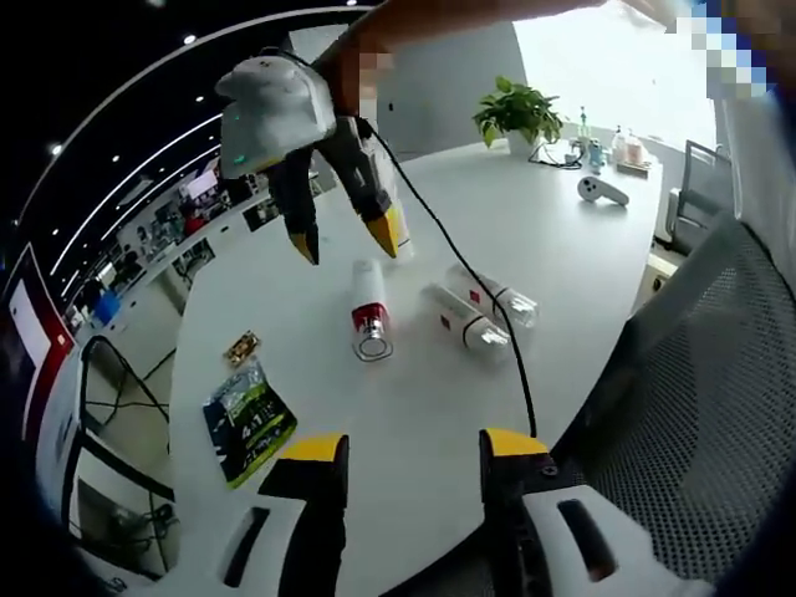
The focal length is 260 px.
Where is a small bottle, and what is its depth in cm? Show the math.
Location: (479, 335)
Edges: (455, 335), (476, 310)
Size in the image = √((476 − 455)² + (335 − 310)²) = 33 px
True size ≈ 3.2 cm
Distance from the camera = focal length × true size ÷ size in the image = 260 × 3.2 ÷ 33 = 25.2 cm
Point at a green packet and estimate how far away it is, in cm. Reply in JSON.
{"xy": [250, 422], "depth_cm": 23.9}
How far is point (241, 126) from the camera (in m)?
0.104
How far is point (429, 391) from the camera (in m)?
0.231
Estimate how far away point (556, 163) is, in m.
0.728
